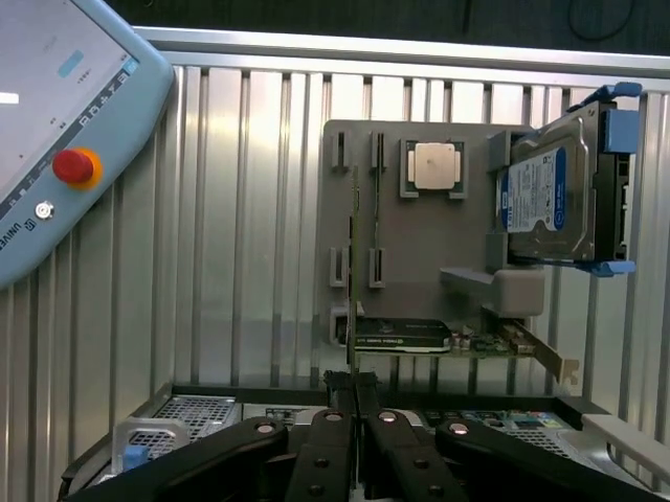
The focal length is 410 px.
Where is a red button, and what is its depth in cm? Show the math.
Position in the image: (73, 166)
Edges: (73, 150), (73, 182)
Span in pixels = 182 - 150 = 32 px
True span ≈ 2.7 cm
Distance from the camera = focal length · true span / span in pixels = 410 · 2.7 / 32 = 34.6 cm
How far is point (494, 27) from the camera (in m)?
1.265
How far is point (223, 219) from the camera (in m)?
0.403
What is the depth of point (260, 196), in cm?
40.4
